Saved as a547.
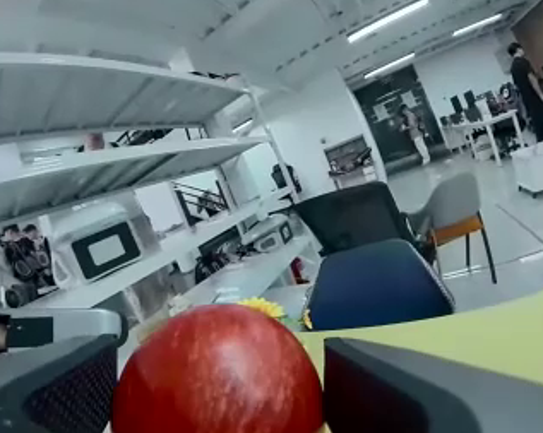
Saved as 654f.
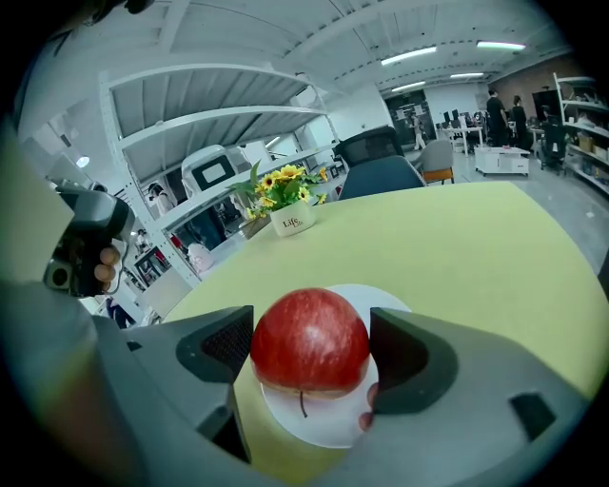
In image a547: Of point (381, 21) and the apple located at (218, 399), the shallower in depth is the apple located at (218, 399).
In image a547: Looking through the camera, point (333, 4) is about 274 centimetres away.
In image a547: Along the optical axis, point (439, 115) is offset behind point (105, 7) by 336 centimetres.
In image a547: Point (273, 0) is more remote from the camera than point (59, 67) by 146 centimetres.
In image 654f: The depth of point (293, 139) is 186 centimetres.
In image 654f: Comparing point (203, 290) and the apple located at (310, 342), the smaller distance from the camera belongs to the apple located at (310, 342).
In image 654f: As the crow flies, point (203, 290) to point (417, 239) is 50 centimetres.
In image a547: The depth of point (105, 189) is 127 centimetres.
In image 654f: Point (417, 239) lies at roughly 19 centimetres from the camera.
